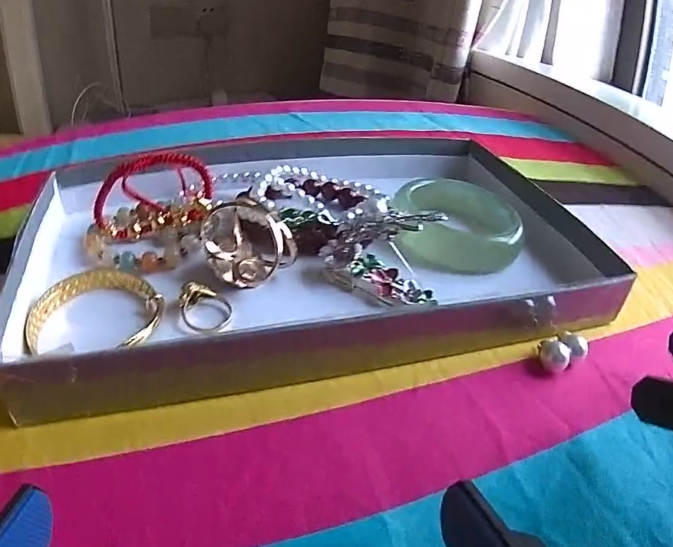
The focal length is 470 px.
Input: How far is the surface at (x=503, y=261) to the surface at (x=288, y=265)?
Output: 11.4 cm
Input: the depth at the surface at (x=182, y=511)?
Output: 12.4 cm
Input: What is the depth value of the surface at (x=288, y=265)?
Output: 22.1 cm
